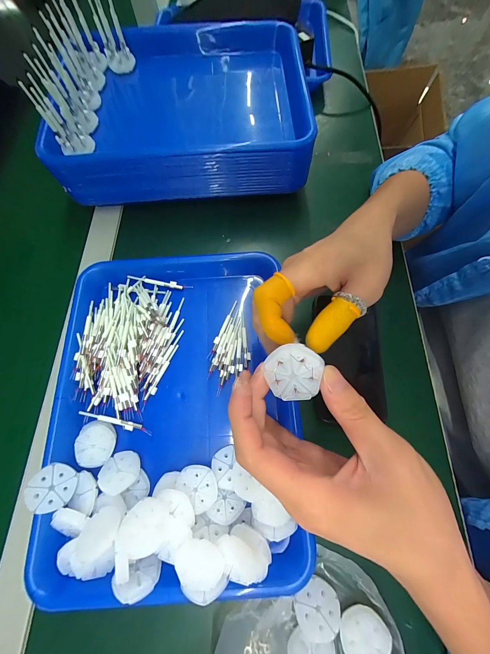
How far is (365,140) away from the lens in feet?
1.343

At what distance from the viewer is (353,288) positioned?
18.8cm

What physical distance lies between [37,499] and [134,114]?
494mm

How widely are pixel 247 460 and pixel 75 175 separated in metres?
0.366

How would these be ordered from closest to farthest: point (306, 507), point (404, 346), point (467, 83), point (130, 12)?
point (306, 507) < point (404, 346) < point (130, 12) < point (467, 83)

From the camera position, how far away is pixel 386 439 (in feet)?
0.480

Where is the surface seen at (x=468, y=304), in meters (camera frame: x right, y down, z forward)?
(0.252, -0.025, 0.285)

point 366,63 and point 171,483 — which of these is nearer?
point 171,483

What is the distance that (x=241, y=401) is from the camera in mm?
147

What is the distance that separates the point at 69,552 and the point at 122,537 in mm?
62

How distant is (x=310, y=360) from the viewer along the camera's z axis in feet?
0.510

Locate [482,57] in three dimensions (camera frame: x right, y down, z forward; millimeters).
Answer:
(1416, -1609, 1508)

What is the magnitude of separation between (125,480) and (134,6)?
2.683 ft

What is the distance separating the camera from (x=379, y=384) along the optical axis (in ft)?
1.454

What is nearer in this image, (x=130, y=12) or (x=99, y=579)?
(x=99, y=579)

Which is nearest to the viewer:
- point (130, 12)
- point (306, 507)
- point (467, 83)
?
point (306, 507)

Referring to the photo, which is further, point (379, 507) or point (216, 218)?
point (216, 218)

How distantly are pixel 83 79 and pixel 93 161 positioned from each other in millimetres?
137

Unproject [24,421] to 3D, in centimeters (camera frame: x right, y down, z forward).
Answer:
(-70.7, 30.4, 81.0)

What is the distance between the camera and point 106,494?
23.2cm

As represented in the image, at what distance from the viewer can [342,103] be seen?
445mm

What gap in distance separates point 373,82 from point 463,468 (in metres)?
1.052

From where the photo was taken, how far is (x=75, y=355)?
27.7 cm
